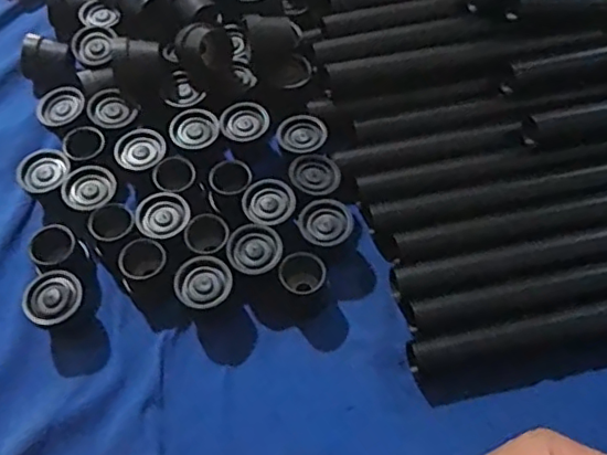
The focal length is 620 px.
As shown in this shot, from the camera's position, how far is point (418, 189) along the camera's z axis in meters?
0.443

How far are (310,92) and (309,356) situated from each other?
0.201 m

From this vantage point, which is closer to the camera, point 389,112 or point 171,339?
point 171,339

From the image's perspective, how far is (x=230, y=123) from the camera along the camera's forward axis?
1.495ft

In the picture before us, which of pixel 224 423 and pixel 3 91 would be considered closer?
pixel 224 423

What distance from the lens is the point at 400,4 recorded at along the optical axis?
0.506 metres

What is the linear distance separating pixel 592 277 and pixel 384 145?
16.9 centimetres

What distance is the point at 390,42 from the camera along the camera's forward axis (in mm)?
491

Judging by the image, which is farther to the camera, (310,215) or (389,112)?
(389,112)

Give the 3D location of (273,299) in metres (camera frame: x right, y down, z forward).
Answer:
(-0.020, 0.048, 0.415)

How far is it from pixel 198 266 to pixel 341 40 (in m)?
0.216

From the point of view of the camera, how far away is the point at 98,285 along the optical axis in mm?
419

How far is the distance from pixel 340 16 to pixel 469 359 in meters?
0.284

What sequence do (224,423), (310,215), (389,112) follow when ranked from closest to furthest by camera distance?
(224,423) < (310,215) < (389,112)

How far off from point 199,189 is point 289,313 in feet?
0.365

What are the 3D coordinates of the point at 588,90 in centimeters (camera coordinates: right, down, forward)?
(22.0, -10.6, 47.9)

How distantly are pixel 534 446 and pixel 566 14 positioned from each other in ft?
1.123

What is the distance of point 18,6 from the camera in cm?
55.4

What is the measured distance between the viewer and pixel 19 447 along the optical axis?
0.365 m

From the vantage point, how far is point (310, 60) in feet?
1.586

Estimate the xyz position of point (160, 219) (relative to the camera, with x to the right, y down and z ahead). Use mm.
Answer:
(-96, -6, 416)

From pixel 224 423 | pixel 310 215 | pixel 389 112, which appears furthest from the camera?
pixel 389 112

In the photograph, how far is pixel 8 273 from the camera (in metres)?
0.421
